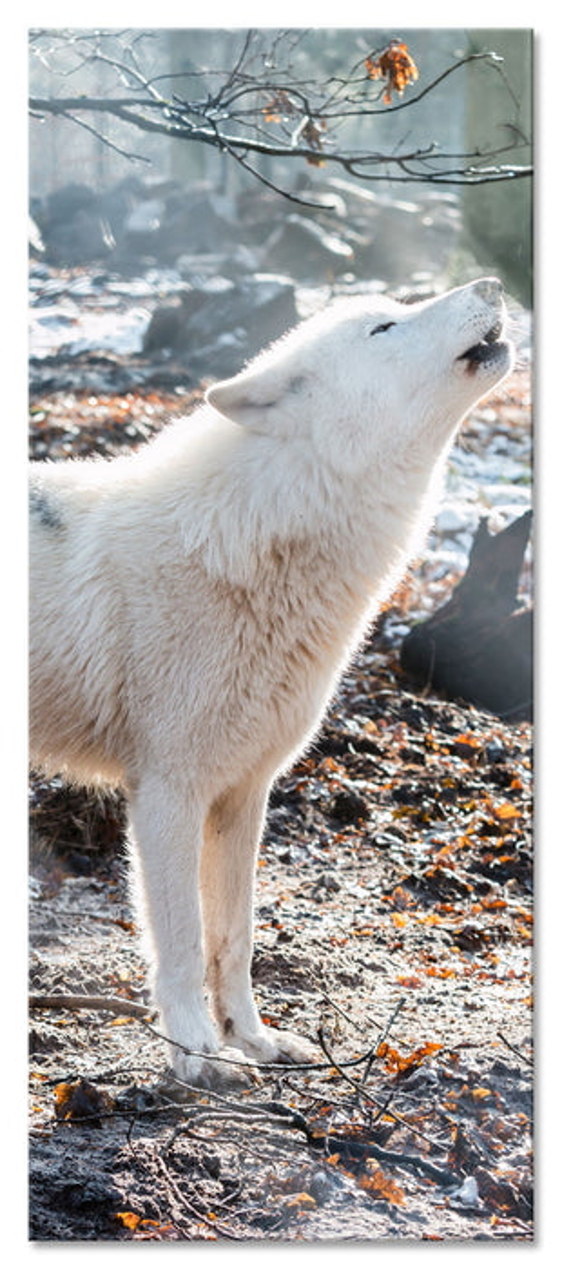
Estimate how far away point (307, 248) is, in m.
4.461
